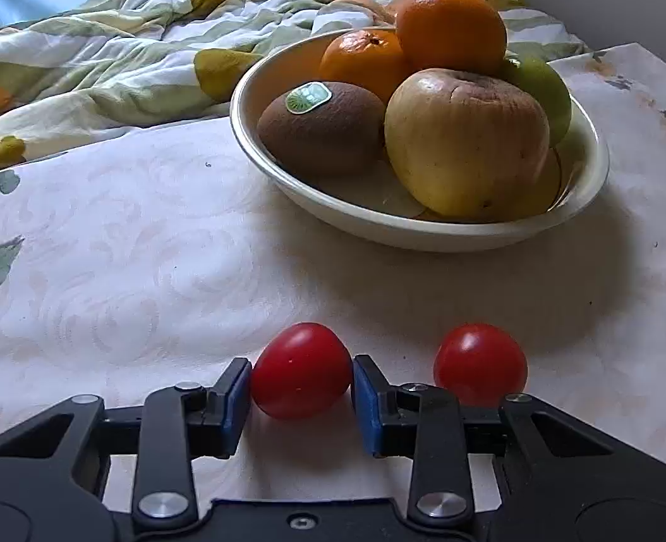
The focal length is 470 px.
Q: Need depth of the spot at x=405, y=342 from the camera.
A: Approx. 17.5 cm
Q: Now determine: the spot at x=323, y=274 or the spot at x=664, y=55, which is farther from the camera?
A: The spot at x=664, y=55
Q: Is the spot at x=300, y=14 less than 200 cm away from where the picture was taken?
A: Yes
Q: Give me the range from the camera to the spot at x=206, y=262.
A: Approx. 19.9 cm
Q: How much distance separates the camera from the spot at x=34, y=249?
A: Approx. 20.4 cm
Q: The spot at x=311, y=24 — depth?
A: Approx. 74.8 cm
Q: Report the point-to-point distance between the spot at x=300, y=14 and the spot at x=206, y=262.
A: Approx. 75.6 cm
